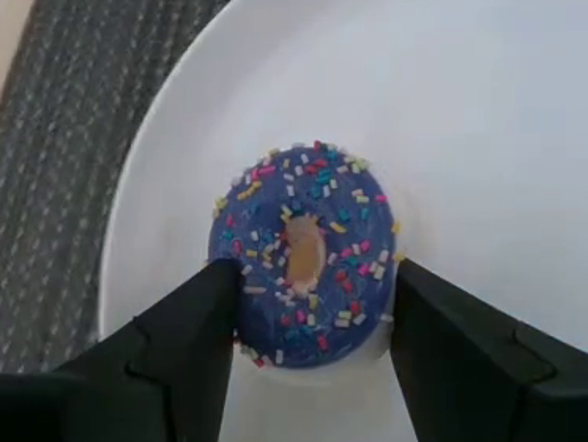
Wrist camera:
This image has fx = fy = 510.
Would a 4.9 centimetres slot accommodate the blue sprinkled donut seen at column 301, row 273 widthwise? True or false?
Answer: True
So how long's the blue sprinkled donut seen at column 301, row 273, in centimetres? Number only.
Answer: 4.4
As seen in the photo, which lies farther from the camera: the white plate seen at column 579, row 111 or the blue sprinkled donut seen at column 301, row 273?
Answer: white plate
